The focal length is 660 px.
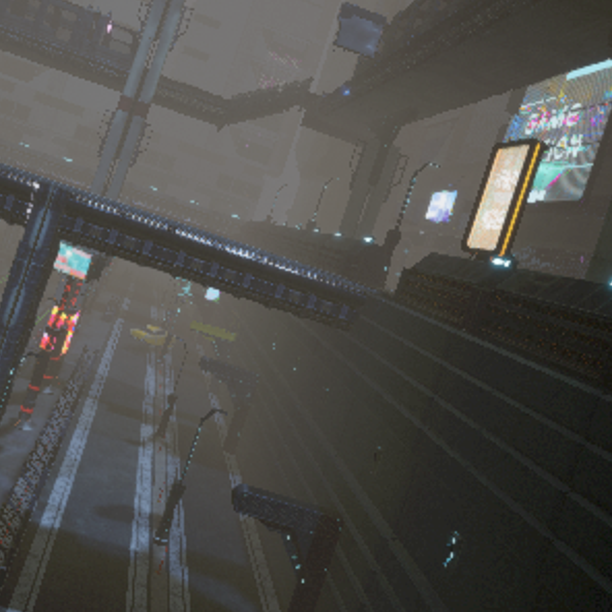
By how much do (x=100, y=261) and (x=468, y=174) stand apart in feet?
130

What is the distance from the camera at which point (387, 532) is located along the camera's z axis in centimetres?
1994

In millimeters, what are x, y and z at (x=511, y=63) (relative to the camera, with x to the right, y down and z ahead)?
(8719, -10593, 28549)

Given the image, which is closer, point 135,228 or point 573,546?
point 573,546

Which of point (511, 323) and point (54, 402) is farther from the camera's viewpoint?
point (54, 402)

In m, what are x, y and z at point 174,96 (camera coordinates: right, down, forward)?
(-9.85, -15.74, 46.87)

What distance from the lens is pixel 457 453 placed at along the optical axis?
57.6 ft

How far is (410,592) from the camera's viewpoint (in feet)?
57.7

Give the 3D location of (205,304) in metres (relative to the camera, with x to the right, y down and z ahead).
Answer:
(-10.67, -0.44, 68.36)

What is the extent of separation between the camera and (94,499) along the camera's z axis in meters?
28.2

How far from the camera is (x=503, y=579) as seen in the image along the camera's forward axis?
48.5 feet

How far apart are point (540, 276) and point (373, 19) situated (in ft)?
81.8

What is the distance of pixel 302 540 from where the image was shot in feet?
73.0

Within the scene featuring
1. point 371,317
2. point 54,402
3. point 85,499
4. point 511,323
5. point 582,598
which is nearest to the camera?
point 582,598

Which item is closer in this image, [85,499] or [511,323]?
[511,323]

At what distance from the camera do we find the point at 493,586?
1505cm

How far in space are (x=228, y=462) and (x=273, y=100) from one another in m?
26.6

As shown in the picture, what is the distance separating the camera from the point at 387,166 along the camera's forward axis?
43.8m

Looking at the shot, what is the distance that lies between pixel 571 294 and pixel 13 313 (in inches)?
808

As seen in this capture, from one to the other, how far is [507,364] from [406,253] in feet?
164

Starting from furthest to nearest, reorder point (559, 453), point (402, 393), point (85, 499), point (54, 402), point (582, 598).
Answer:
1. point (54, 402)
2. point (85, 499)
3. point (402, 393)
4. point (559, 453)
5. point (582, 598)

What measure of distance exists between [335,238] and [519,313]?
2044 centimetres

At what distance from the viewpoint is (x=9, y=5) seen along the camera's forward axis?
47546 millimetres
